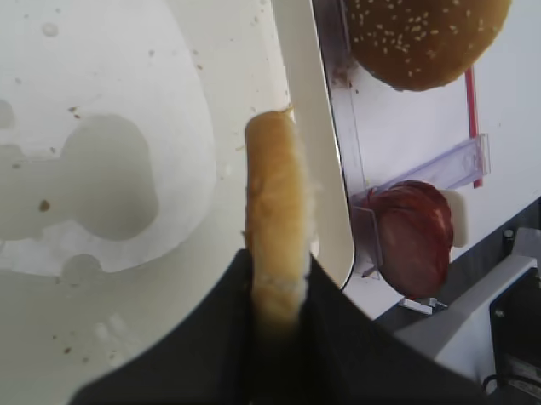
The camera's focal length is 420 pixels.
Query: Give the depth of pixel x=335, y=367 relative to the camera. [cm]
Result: 6.3 cm
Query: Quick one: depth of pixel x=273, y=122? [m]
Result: 0.106 m
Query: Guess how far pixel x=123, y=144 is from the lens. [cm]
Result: 19.7 cm
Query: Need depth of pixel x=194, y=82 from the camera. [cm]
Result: 21.2 cm
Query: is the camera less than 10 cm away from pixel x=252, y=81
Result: no
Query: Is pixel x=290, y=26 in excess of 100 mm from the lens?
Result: yes
